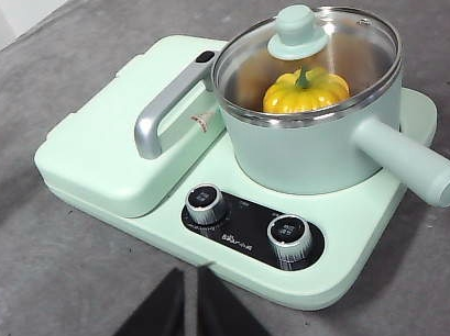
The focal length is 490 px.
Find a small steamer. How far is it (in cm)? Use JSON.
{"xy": [311, 150], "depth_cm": 38.9}
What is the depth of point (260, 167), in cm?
43.1
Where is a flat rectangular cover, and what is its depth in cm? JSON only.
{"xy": [103, 146], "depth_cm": 50.9}
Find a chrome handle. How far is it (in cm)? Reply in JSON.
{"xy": [163, 113], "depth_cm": 45.9}
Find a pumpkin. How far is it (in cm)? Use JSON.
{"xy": [306, 93], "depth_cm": 44.6}
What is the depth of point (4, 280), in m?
0.537
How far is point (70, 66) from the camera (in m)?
0.843
